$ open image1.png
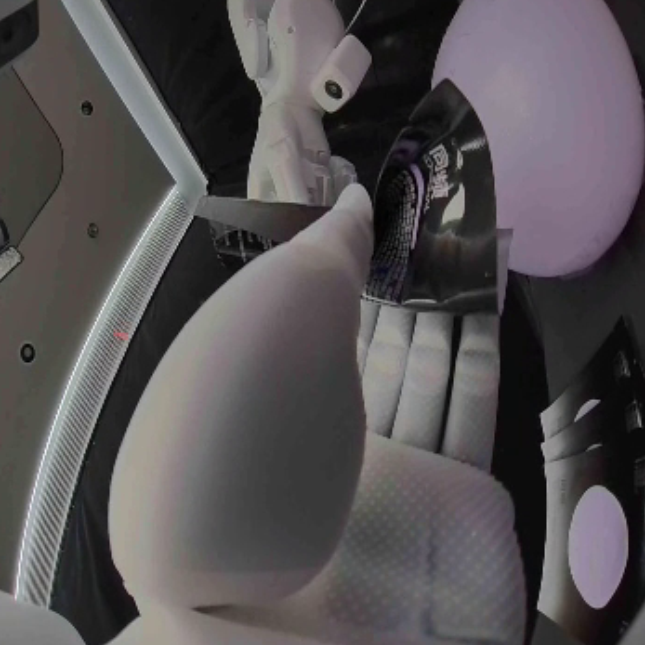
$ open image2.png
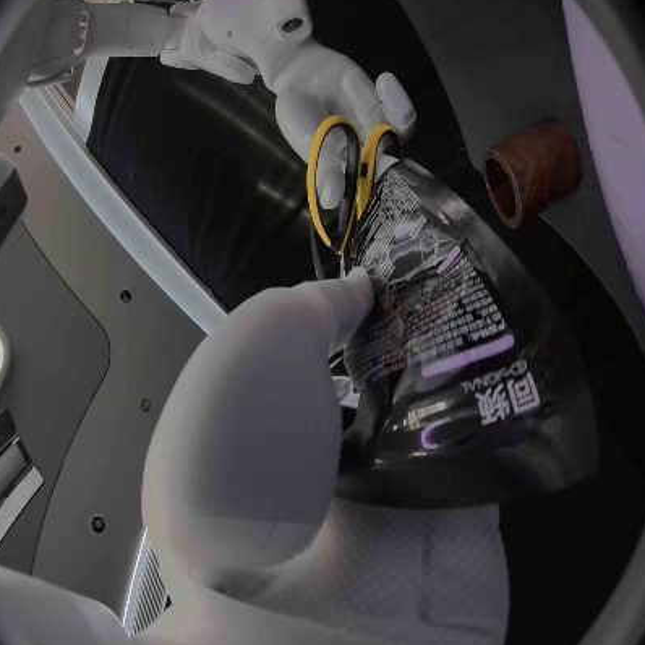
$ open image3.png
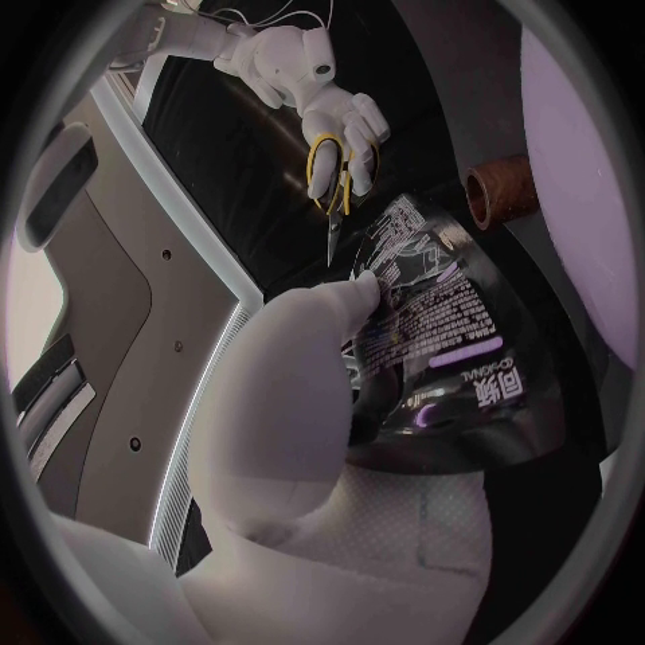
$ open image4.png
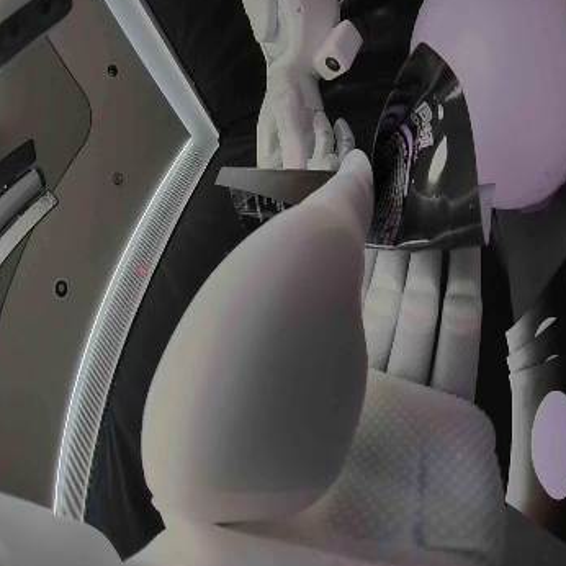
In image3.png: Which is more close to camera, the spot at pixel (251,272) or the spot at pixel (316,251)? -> The spot at pixel (316,251), by the look of it.
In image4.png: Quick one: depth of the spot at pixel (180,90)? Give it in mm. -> I'd estimate 1248 millimetres.
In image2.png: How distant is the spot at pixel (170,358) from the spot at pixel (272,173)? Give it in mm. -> About 1047 millimetres apart.
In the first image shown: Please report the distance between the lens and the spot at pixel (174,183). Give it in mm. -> Its depth is about 1309 millimetres.
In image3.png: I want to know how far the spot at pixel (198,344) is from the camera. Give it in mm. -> About 1126 millimetres from the camera.
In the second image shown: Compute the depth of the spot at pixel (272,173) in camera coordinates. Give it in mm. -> I'd say 1019 millimetres.
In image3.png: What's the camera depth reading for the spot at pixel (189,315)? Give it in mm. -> Its depth is about 1107 millimetres.
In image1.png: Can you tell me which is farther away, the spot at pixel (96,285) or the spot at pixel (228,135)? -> That's the spot at pixel (228,135).
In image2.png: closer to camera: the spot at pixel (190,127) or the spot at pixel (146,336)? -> The spot at pixel (190,127), I think.
